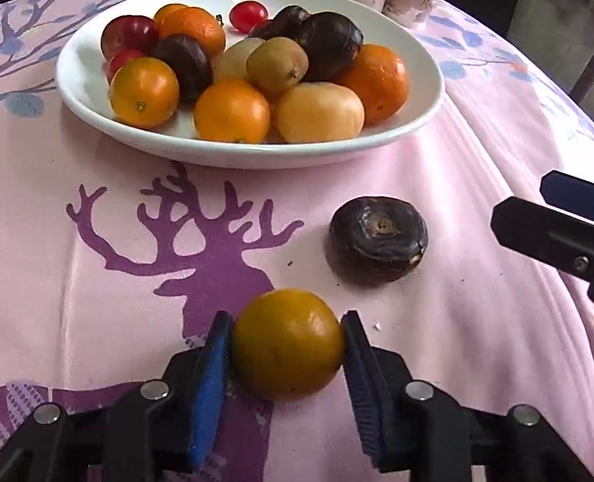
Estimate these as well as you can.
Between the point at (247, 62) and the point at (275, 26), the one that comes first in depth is the point at (247, 62).
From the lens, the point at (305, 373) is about 10.4 cm away.
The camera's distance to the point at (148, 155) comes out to 17.4 cm.
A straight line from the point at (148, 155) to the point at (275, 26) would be 10.2 cm long.
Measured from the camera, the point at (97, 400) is 10.8 cm away.
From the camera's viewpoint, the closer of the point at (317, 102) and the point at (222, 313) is the point at (222, 313).
